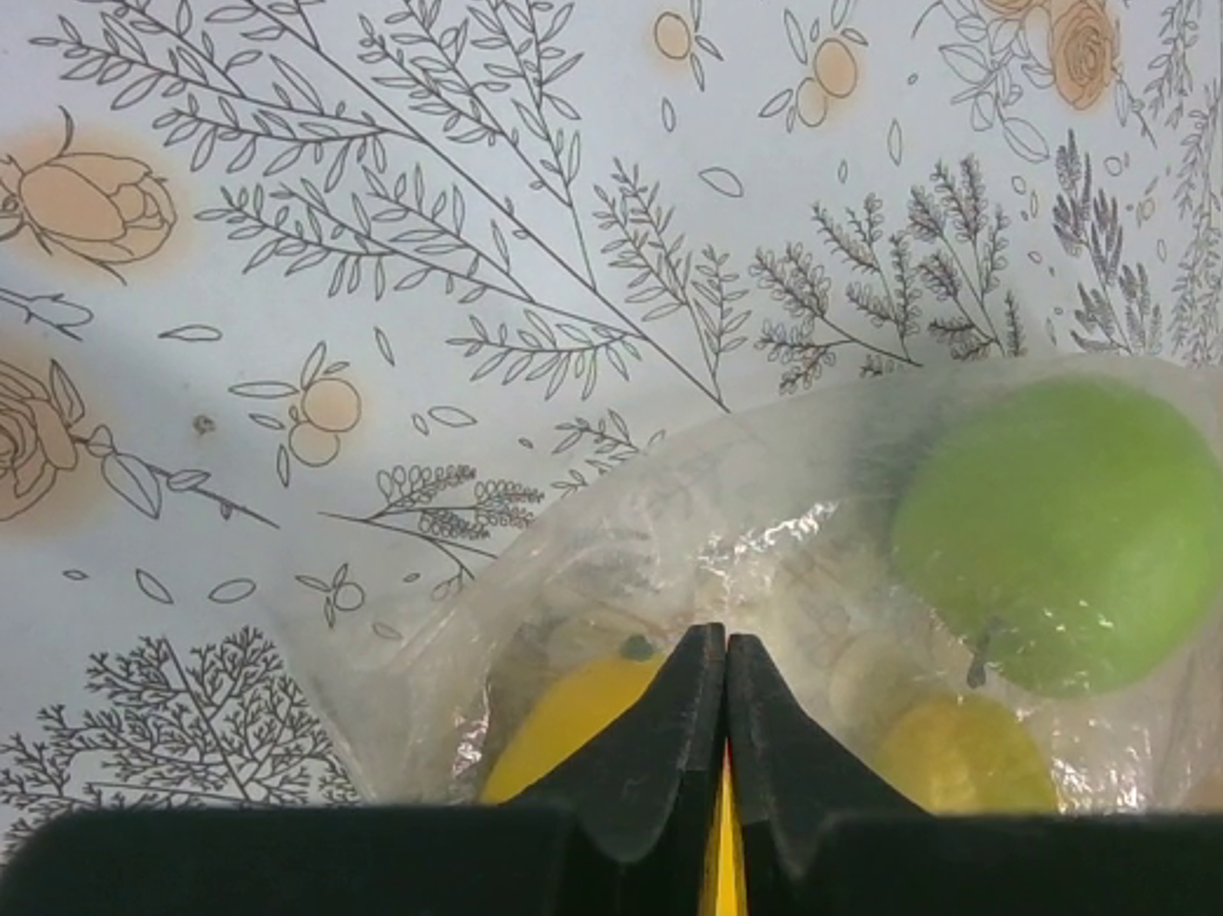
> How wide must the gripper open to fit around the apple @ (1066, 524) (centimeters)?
Best guess: 7.2 centimeters.
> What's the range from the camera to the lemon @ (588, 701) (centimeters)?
Roughly 17.7 centimeters.
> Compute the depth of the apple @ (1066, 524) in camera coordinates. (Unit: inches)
I'd estimate 8.0 inches.
